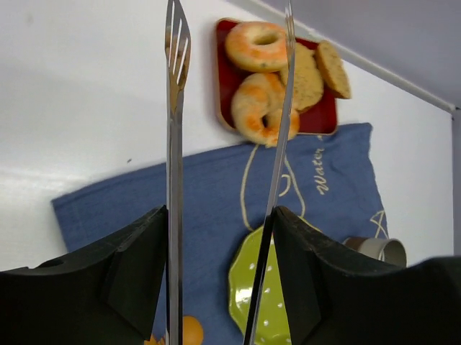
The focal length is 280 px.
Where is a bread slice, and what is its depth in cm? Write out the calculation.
Pixel: (328, 60)
Edges: (319, 43), (347, 98)
Apparent size = √((347 − 319)² + (98 − 43)²) = 62 px
Actual size ≈ 10.3 cm
Depth = focal length × actual size ÷ apparent size = 280 × 10.3 ÷ 62 = 46.5 cm
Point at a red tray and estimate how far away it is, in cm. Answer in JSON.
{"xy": [319, 120], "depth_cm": 49.6}
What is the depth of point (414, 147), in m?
0.65
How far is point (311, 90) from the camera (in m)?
0.47
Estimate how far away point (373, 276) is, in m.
0.04
